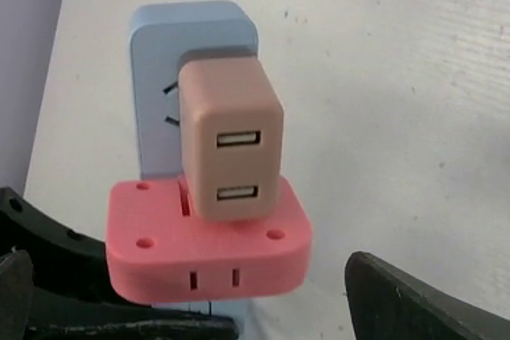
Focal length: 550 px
Q1. Assuming the fingertips can cover 100 mm in a straight line, is the light blue power strip too far for them to reach? Answer in JSON.
A1. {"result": false}

Q2. On the screen, to get to the pink adapter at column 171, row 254, which vertical direction does the light blue power strip need to take? Answer in JSON.
A2. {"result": "down"}

